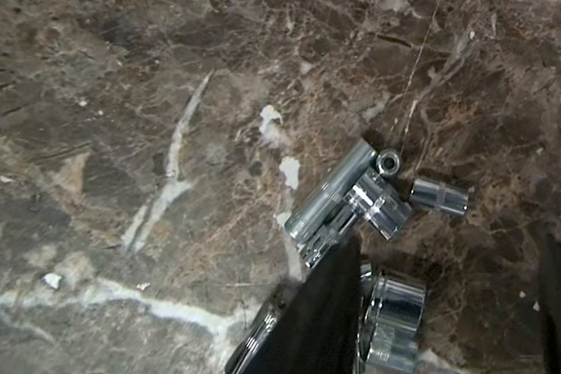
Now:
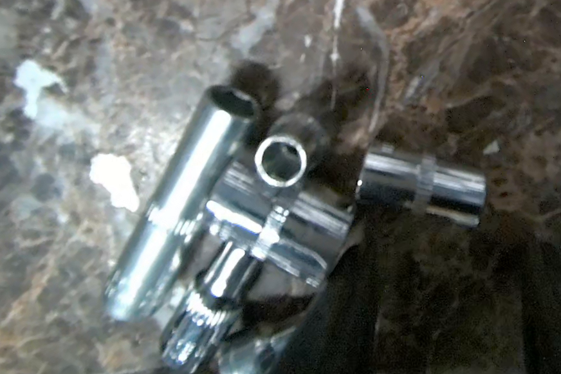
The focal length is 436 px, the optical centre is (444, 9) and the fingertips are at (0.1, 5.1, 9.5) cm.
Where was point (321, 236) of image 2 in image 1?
[392, 209]
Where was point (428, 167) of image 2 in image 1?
[442, 189]
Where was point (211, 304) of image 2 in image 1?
[338, 239]
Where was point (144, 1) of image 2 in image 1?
[329, 89]
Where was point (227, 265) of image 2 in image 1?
[350, 221]
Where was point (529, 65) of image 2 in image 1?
[492, 152]
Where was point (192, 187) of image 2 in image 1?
[347, 178]
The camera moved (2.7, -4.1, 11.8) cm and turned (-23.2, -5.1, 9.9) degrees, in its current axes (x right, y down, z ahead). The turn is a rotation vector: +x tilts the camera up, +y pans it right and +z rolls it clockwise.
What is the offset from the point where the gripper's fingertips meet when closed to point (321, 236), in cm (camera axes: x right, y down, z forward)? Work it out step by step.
Match in image 1: (392, 209)
Lens distortion: small
Without the rotation = (392, 209) rotated by (23.2, 5.1, -9.9) degrees = (452, 22)
Parallax in y = 22 - 236 = -214 px
Pixels from centre = 22 - 9 = 13 px
Depth = (focal length * move down - pixels from centre * move ahead) / parallax = (436 * (-4.1) - 13 * 11.8) / (-214) = (-1787.6 - 153.4) / (-214) = -1941 / (-214) = 9.1 cm
Right of the camera ≈ -2.6 cm
Down from the camera ≈ 4.4 cm
Offset = (right, down, depth) - fingertips = (-2.6, 4.4, 9.1) - (0.1, 5.1, 9.5) = (-2.7, -0.7, -0.4) cm
Between the fingers? maybe
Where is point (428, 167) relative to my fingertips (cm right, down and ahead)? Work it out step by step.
Match in image 1: (442, 189)
Lens distortion: small, but non-square pixels can throw off triangulation
Estimated depth ≈ 9.2 cm
Right of the camera ≈ -0.3 cm
Down from the camera ≈ 3.1 cm
Offset = (right, down, depth) - fingertips = (-0.3, 3.1, 9.2) - (0.1, 5.1, 9.5) = (-0.4, -2.0, -0.3) cm
Between the fingers? no
